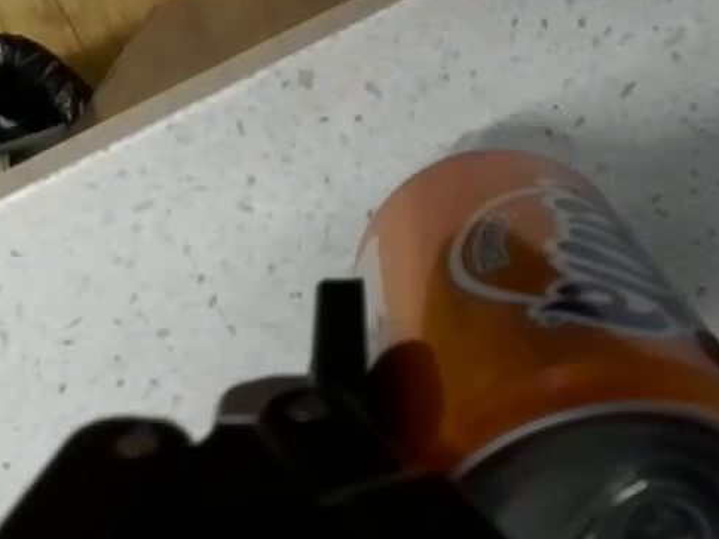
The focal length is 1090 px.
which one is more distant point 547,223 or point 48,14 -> point 48,14
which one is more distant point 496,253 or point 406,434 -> point 496,253
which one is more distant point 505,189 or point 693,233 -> point 693,233
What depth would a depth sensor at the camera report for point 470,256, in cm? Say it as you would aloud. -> sixteen centimetres
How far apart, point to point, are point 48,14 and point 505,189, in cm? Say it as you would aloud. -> ninety-three centimetres
